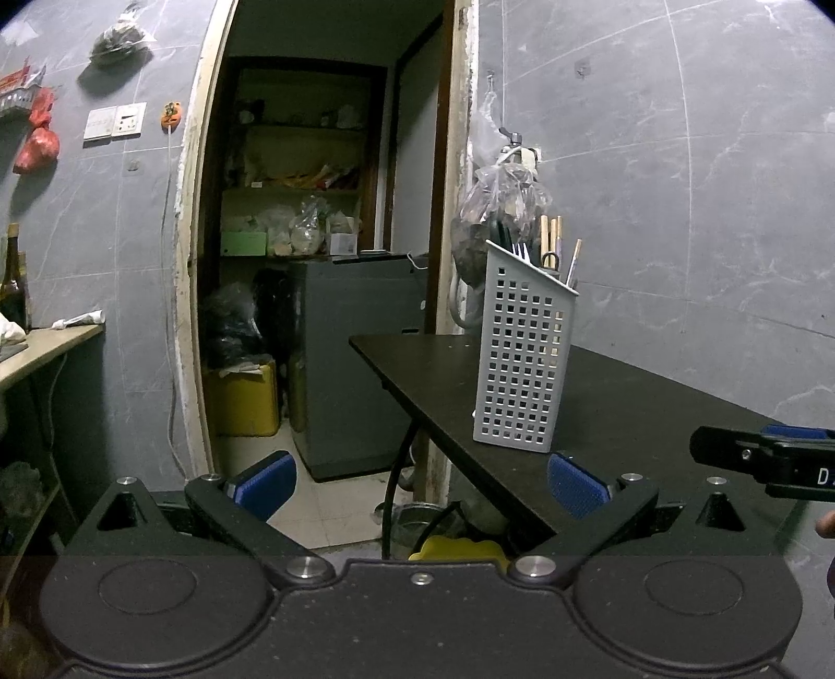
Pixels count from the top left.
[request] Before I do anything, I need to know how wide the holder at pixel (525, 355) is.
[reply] 75 mm
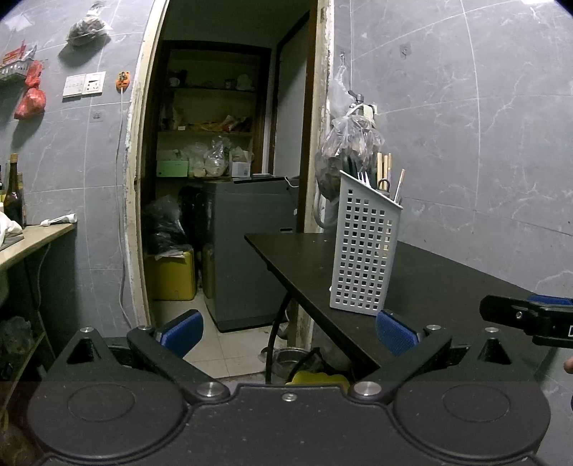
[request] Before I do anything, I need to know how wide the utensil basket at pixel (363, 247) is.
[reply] 76 mm
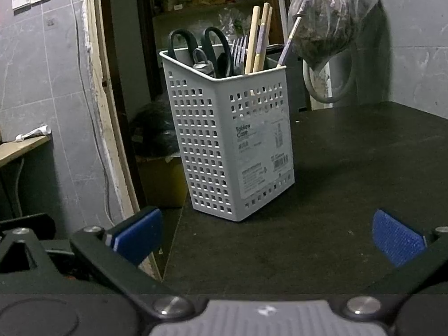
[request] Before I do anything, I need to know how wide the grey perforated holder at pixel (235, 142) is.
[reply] 130 mm
